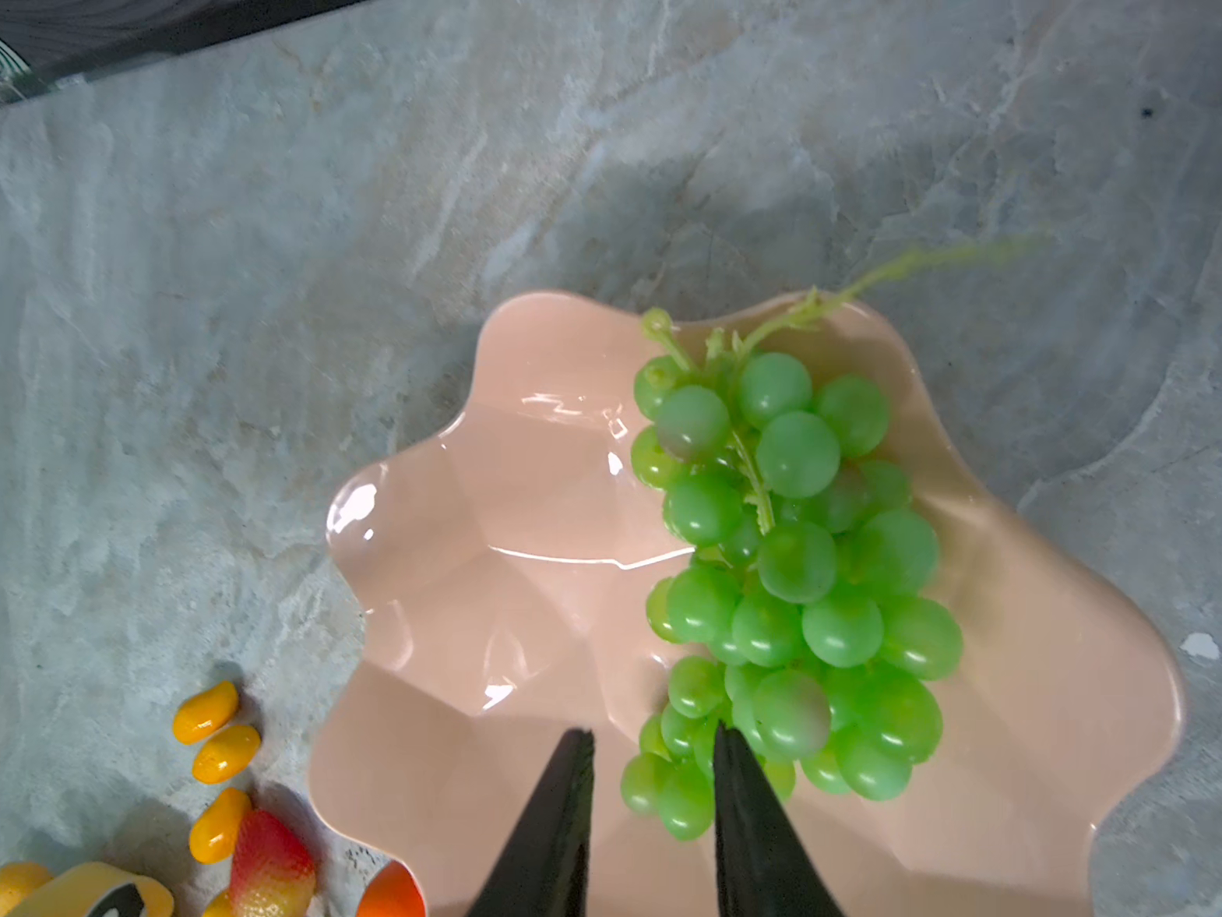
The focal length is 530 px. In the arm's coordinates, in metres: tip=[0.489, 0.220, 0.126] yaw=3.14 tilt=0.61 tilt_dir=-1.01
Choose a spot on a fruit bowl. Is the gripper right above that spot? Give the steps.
Fruit bowl: pixel (499, 540)
Spot straight below the gripper: (710, 663)
Offset right in the image ~ -0.096 m
Offset up in the image ~ 0.024 m
Image right, in the arm's axes = (cos(yaw), sin(yaw)) = (cos(3.14), sin(3.14)) = (-1.000, 0.002)
Image up, in the arm's axes = (-sin(yaw), cos(yaw)) = (-0.002, -1.000)
Move = offset right * image right + offset up * image up = -0.096 * (-1.000, 0.002) + 0.024 * (-0.002, -1.000) = (0.096, -0.024) m
Goal = tip + move = (0.489, 0.220) + (0.096, -0.024) = (0.585, 0.196) m
Length of the move = sqrt(0.096**2 + (-0.024)**2) = 0.099 m
Lined up (within 0.02 m)? 0.099 >= 0.02, so no
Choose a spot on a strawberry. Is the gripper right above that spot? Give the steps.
Strawberry: pixel (271, 887)
Spot straight below the gripper: (710, 663)
Offset right in the image ~ -0.236 m
Offset up in the image ~ -0.142 m
Image right, in the arm's axes = (cos(yaw), sin(yaw)) = (cos(3.14), sin(3.14)) = (-1.000, 0.002)
Image up, in the arm's axes = (-sin(yaw), cos(yaw)) = (-0.002, -1.000)
Move = offset right * image right + offset up * image up = -0.236 * (-1.000, 0.002) + (-0.142) * (-0.002, -1.000) = (0.236, 0.142) m
Goal = tip + move = (0.489, 0.220) + (0.236, 0.142) = (0.725, 0.362) m
Length of the move = sqrt(0.236**2 + 0.142**2) = 0.275 m
Lined up (within 0.02 m)? 0.275 >= 0.02, so no
